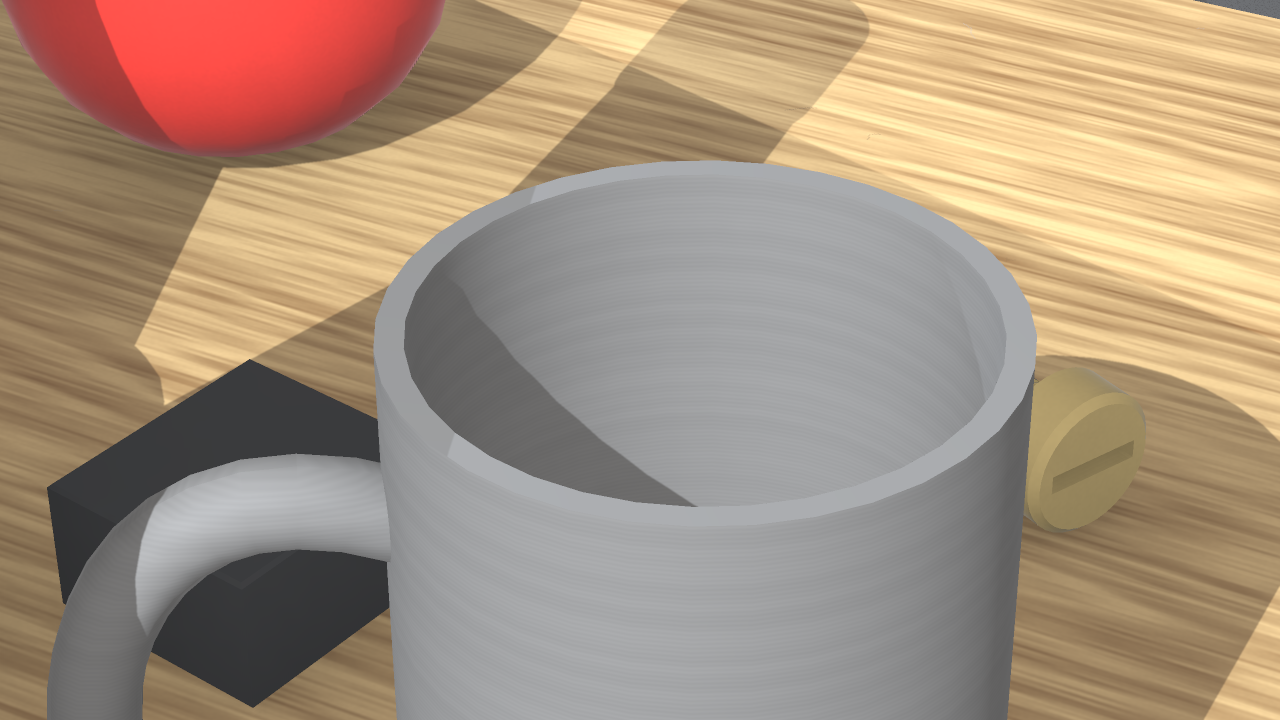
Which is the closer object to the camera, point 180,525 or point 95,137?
point 180,525

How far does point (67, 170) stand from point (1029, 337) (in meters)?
0.27

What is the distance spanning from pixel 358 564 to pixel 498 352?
0.10m

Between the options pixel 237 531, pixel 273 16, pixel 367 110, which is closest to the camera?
pixel 237 531

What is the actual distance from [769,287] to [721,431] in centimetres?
2.1

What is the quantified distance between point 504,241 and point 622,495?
0.135ft

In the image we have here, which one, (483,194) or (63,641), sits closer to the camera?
(63,641)

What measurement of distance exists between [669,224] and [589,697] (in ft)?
0.21

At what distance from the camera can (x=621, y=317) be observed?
34.3 cm

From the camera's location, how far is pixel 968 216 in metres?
0.52

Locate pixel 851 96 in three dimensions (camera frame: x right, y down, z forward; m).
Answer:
(0.038, -0.047, 0.559)

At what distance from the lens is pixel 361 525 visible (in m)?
0.31

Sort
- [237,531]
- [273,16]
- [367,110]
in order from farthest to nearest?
[367,110] > [273,16] > [237,531]

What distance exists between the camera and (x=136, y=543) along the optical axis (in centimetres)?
31.2

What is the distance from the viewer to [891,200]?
330 mm

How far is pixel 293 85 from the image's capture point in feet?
1.67

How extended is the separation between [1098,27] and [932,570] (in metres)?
0.30

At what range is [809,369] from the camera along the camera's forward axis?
34.5 cm

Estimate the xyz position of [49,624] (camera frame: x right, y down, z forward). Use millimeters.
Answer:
(-82, 37, 435)

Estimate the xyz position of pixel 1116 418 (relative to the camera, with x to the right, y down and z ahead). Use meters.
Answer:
(0.068, 0.008, 0.443)

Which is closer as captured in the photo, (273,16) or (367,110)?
(273,16)

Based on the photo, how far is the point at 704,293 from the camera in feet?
1.12

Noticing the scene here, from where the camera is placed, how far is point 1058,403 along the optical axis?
440 millimetres
